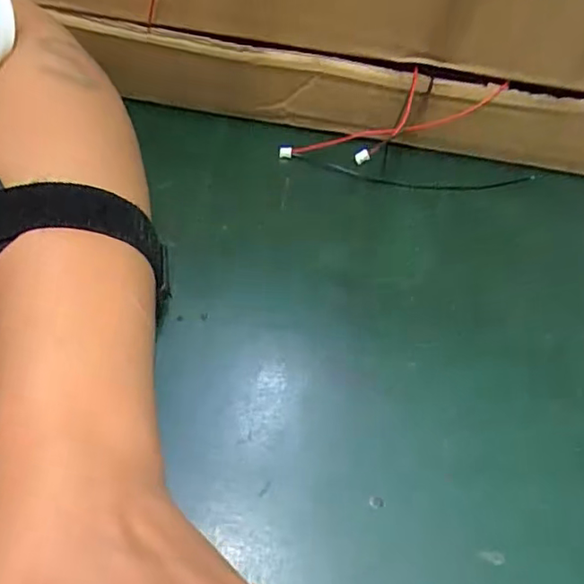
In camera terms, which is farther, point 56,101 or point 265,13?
point 265,13

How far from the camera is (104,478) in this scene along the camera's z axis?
166mm

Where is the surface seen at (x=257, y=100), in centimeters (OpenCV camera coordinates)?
(-2.1, -10.9, 33.7)

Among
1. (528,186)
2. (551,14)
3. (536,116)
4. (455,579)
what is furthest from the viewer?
(528,186)

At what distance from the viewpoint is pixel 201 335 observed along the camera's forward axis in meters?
0.28

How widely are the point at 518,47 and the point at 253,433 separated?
0.22m

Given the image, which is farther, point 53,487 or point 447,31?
point 447,31

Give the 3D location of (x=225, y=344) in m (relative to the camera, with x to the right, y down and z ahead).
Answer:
(-0.033, 0.026, 0.279)

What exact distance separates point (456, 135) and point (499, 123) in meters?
0.02

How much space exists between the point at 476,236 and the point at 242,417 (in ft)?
0.56

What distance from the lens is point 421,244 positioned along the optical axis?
0.33 metres

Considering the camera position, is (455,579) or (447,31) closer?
(455,579)

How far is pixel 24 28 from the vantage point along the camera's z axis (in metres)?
0.23

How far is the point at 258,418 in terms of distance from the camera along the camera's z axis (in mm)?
259

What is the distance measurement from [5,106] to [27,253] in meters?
0.08

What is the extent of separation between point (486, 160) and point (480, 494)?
0.20 m

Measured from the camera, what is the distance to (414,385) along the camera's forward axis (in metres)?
0.28

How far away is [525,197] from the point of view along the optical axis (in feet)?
1.19

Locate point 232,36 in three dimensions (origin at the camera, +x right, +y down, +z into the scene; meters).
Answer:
(-0.032, -0.133, 0.305)

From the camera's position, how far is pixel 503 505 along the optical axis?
0.26 meters

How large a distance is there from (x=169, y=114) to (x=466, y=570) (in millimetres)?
289

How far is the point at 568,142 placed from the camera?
0.34 m

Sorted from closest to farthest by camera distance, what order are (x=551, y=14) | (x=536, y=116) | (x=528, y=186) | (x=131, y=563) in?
1. (x=131, y=563)
2. (x=551, y=14)
3. (x=536, y=116)
4. (x=528, y=186)
